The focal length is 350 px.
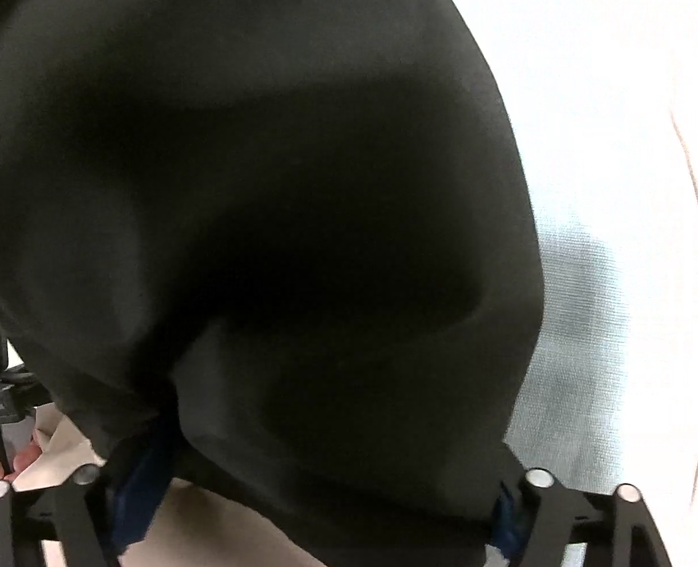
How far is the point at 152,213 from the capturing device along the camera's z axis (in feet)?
0.21

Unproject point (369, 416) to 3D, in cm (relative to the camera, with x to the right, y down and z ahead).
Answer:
(0.5, 3.1, 8.0)

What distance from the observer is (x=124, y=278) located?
0.226 ft

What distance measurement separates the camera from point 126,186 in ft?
0.20

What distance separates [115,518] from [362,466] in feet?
0.22

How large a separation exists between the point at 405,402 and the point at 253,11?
0.290 feet

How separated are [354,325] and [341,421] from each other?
2.5 cm

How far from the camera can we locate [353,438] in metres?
0.08

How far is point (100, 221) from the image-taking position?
0.205ft

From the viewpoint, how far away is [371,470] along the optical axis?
0.08 m

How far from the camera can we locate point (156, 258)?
2.68 inches

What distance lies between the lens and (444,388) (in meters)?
0.08

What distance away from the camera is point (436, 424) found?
0.08 meters

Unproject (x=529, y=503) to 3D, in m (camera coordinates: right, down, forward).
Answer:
(0.050, 0.057, 0.072)

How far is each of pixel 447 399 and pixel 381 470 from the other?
25mm

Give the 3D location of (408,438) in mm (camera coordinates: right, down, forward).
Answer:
(15, 37, 79)
